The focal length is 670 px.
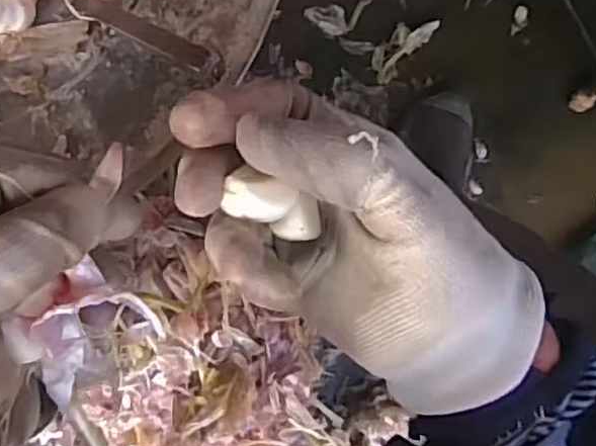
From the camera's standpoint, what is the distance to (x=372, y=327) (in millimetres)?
271

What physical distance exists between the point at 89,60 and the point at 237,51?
0.301 feet

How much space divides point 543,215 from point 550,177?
47 millimetres

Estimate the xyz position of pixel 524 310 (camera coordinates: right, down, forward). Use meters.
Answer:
(0.086, 0.033, 0.268)

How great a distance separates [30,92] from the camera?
36.6cm

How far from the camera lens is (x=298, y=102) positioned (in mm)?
265

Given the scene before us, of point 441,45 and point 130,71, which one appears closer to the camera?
point 130,71

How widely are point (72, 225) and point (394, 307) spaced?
123mm

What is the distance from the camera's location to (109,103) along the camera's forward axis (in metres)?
0.365

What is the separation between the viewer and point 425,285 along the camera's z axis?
0.823ft

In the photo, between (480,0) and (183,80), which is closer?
(183,80)

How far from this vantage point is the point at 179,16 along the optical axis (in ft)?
1.219

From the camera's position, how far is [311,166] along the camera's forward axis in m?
0.236

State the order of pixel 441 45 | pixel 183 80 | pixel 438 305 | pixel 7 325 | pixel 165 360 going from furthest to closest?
pixel 441 45 > pixel 165 360 > pixel 183 80 > pixel 438 305 > pixel 7 325

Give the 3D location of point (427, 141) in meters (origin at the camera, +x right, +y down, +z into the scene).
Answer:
(0.149, -0.097, 0.784)

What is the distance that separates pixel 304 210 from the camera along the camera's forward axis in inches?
10.38

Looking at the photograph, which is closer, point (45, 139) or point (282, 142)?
point (282, 142)

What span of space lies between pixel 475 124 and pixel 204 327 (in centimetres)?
39.8

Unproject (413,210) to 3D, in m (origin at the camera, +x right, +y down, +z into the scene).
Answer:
(0.041, -0.005, 0.242)

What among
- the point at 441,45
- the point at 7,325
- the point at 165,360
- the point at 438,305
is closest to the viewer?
the point at 7,325

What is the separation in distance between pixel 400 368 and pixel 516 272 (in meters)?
0.060

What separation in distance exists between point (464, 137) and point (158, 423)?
0.459 metres

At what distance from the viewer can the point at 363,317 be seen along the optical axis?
27.1cm
